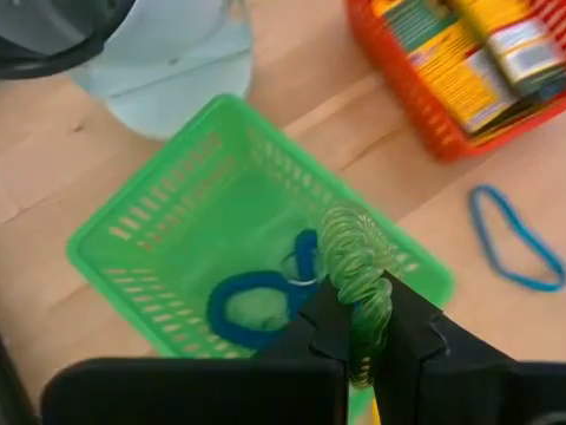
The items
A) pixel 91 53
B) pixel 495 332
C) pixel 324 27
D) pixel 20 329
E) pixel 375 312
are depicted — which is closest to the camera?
pixel 375 312

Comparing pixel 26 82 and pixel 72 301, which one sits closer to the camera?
pixel 72 301

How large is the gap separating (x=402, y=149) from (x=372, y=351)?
0.189m

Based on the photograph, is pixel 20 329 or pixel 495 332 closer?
pixel 495 332

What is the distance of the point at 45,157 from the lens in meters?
0.266

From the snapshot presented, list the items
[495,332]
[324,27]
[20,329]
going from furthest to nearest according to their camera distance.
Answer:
[324,27]
[20,329]
[495,332]

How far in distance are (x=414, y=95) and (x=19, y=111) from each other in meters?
0.262

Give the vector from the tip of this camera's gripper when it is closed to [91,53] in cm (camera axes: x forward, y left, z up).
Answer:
(1.5, 7.9, 6.9)

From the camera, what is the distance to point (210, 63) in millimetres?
259

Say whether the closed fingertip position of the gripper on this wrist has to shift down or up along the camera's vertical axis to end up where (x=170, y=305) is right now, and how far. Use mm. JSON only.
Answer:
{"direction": "down", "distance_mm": 30}

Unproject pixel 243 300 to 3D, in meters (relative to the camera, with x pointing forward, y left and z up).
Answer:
(0.226, 0.022, -0.051)

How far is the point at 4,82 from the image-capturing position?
283 millimetres

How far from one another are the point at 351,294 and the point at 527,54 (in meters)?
0.205

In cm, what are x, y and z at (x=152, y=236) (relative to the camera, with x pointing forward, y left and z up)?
(22.7, 7.4, -1.4)

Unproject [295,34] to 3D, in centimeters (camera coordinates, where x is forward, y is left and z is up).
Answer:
(27.3, -0.9, 12.7)

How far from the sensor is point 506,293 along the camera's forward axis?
0.712ft

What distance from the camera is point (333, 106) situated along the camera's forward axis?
0.843 ft

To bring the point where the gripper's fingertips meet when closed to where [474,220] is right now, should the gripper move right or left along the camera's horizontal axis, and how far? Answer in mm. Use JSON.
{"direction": "right", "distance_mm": 100}

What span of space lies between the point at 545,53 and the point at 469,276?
0.449ft

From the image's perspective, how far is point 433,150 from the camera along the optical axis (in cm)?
23.0

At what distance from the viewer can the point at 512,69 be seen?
0.206m

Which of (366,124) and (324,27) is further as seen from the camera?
(324,27)

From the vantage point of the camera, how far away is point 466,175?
0.237 metres

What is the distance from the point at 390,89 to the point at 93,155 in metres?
0.202

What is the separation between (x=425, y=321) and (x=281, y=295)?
159 millimetres

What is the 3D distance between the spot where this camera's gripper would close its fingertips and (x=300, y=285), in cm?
11.5

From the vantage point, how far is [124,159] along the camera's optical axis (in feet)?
0.854
